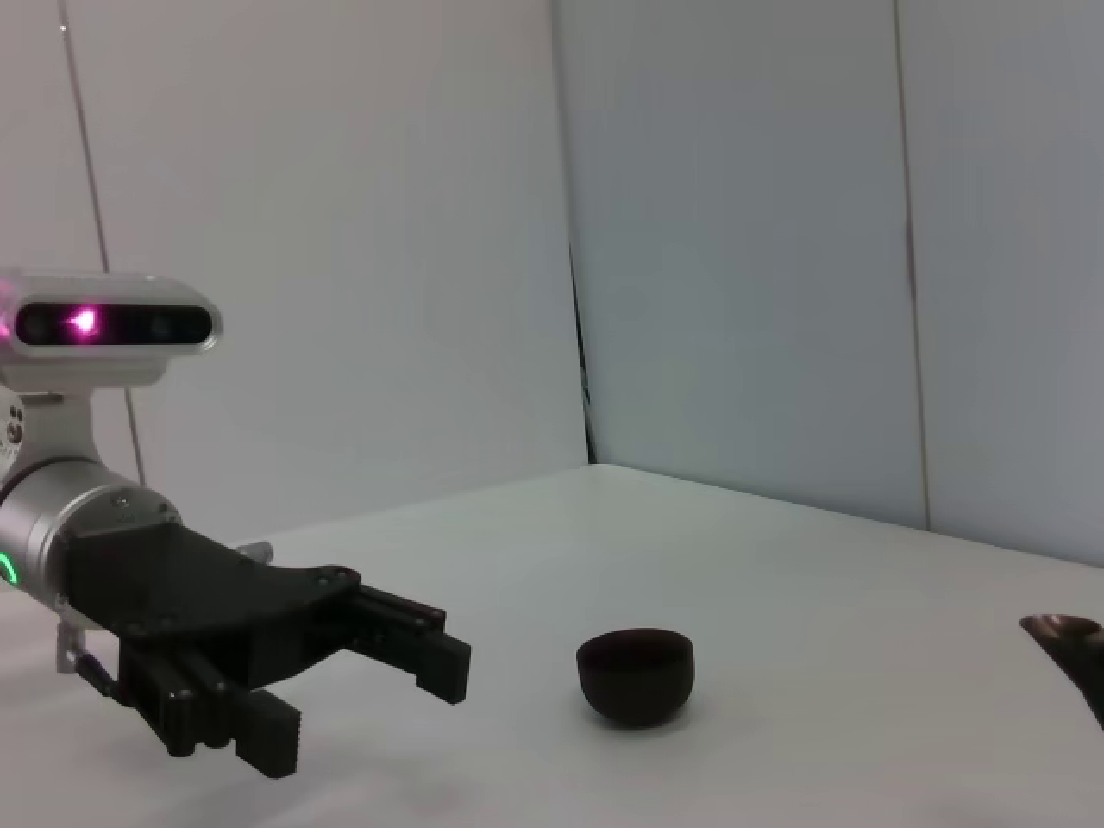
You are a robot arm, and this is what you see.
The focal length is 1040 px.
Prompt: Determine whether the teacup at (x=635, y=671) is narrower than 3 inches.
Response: Yes.

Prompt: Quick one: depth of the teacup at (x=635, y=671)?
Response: About 43.0 centimeters.

